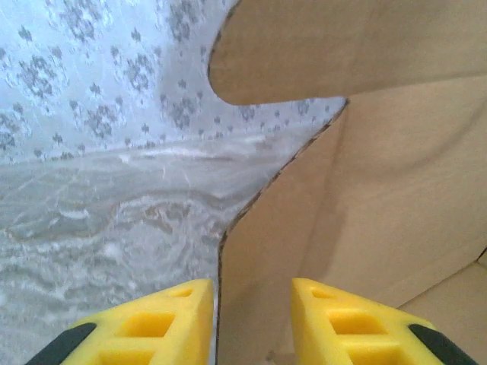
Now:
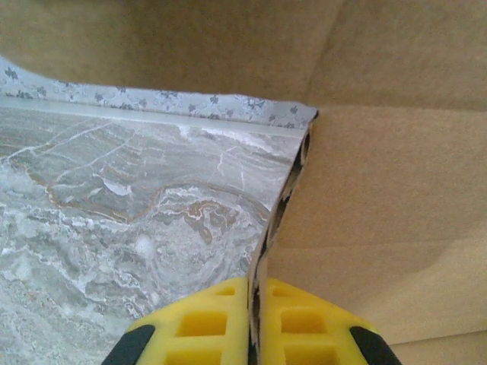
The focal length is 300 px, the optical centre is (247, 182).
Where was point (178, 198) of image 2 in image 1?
[133, 208]
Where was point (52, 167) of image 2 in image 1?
[7, 213]
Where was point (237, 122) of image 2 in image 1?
[171, 141]
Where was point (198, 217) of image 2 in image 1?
[155, 217]
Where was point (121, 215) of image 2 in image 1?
[83, 233]
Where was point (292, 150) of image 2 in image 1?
[225, 150]
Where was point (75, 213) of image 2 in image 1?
[39, 242]
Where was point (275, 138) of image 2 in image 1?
[207, 145]
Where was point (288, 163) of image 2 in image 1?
[224, 159]
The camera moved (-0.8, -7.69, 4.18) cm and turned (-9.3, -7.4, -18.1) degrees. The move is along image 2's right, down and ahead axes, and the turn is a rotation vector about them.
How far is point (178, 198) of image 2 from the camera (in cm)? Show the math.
Same point in image 1: (133, 208)
Lens distortion: small
With the camera's turn undone = (133, 208) rotated by (9.3, 7.4, 18.1) degrees = (179, 130)
Disparity in y = 130 − 198 = -68 px
Pixels from centre = 130 − 182 = -52 px
Depth = (focal length × move down − pixels from centre × move ahead) ÷ disparity = (300 × (-7.69) − (-52) × 4.18) ÷ (-68) = (-2307 − (-217.36)) ÷ (-68) = -2089.64 ÷ (-68) = 30.7 cm
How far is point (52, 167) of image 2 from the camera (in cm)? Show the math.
Same point in image 1: (7, 213)
Lens distortion: small
With the camera's turn undone = (7, 213) rotated by (9.3, 7.4, 18.1) degrees = (71, 99)
Disparity in y = 99 − 167 = -68 px
Pixels from centre = 99 − 182 = -83 px
Depth = (focal length × move down − pixels from centre × move ahead) ÷ disparity = (300 × (-7.69) − (-83) × 4.18) ÷ (-68) = (-2307 − (-346.94)) ÷ (-68) = -1960.06 ÷ (-68) = 28.8 cm
